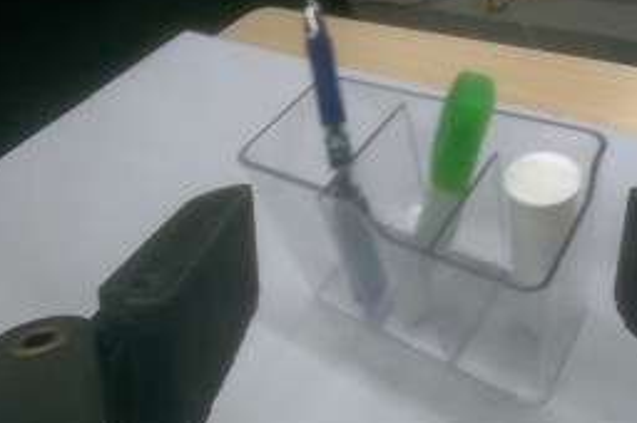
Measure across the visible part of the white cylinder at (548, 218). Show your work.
Physical size ≈ 2.3 cm
Edges: (508, 218), (576, 218)
Size in the image = 576 − 508 = 68 px
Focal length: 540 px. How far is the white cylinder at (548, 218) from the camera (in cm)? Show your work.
Distance from the camera = focal length × physical size ÷ size in the image = 540 × 2.3 ÷ 68 = 18.3 cm
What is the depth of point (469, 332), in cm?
20.5
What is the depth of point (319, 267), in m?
0.25
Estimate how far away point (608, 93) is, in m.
0.39
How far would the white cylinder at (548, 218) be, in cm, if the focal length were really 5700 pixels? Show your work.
Distance from the camera = focal length × physical size ÷ size in the image = 5700 × 2.3 ÷ 68 = 192.8 cm
